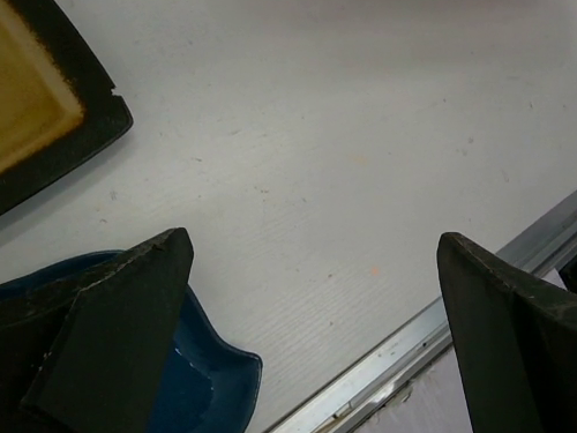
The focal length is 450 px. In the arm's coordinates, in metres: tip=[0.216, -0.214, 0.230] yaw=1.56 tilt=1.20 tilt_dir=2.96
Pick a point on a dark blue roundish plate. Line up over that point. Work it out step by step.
Dark blue roundish plate: at (193, 394)
Spot straight below the gripper: (212, 285)
Gap right in the picture ≈ -0.010 m
Gap up in the picture ≈ -0.071 m
Picture right, in the arm's axes = (cos(yaw), sin(yaw)) = (cos(1.56), sin(1.56)) = (0.011, 1.000)
Picture up, in the arm's axes = (-sin(yaw), cos(yaw)) = (-1.000, 0.011)
Move = gap right × picture right + gap up × picture up = -0.010 × (0.011, 1.000) + (-0.071) × (-1.000, 0.011) = (0.071, -0.011) m
Target = tip + move = (0.216, -0.214) + (0.071, -0.011) = (0.287, -0.225) m
Length of the move = √(0.071² + (-0.011)²) = 0.072 m
Already lined up (within 0.02 m)? 0.072 ≥ 0.02, so no
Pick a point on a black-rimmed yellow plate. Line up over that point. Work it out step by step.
Black-rimmed yellow plate: at (14, 105)
Spot straight below the gripper: (212, 285)
Gap right in the picture ≈ -0.142 m
Gap up in the picture ≈ 0.113 m
Picture right, in the arm's axes = (cos(yaw), sin(yaw)) = (cos(1.56), sin(1.56)) = (0.011, 1.000)
Picture up, in the arm's axes = (-sin(yaw), cos(yaw)) = (-1.000, 0.011)
Move = gap right × picture right + gap up × picture up = -0.142 × (0.011, 1.000) + 0.113 × (-1.000, 0.011) = (-0.115, -0.141) m
Target = tip + move = (0.216, -0.214) + (-0.115, -0.141) = (0.101, -0.355) m
Length of the move = √((-0.115)² + (-0.141)²) = 0.182 m
Already lined up (within 0.02 m)? 0.182 ≥ 0.02, so no
